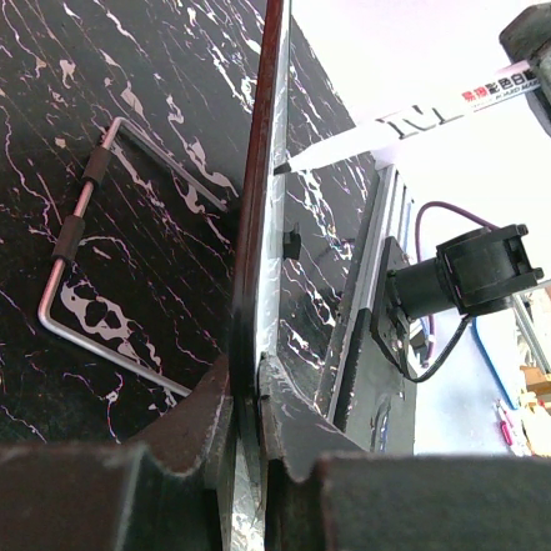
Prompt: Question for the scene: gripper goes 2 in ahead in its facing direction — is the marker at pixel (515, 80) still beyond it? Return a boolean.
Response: True

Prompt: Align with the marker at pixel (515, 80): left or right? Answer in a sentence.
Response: With respect to the fingers, the marker at pixel (515, 80) is located on the right.

